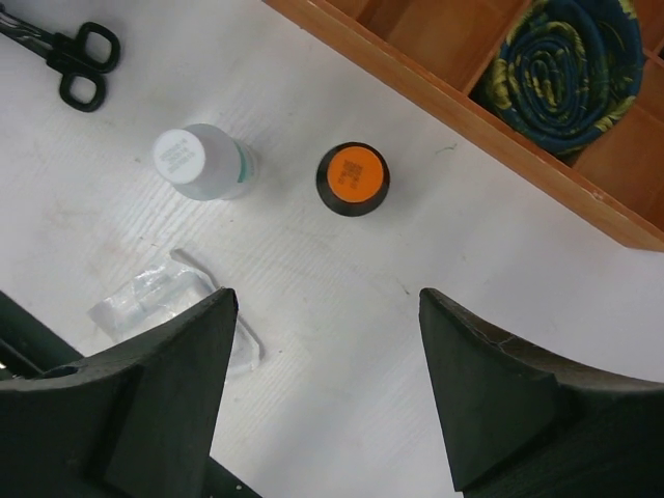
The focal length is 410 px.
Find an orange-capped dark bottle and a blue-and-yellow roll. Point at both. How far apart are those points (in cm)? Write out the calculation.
Orange-capped dark bottle: pixel (351, 178), depth ~ 20.9 cm
Blue-and-yellow roll: pixel (565, 62), depth ~ 25.3 cm
Gap in the image plane ~ 16.1 cm
Depth gap = 25.3 - 20.9 = 4.4 cm
Total distance = sqrt(gap in the image plane**2 + depth gap**2) = sqrt(16.1**2 + 4.4**2) = 16.7 cm
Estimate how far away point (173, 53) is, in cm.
29.7
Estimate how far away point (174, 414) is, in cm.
9.0
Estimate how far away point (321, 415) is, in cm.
32.2
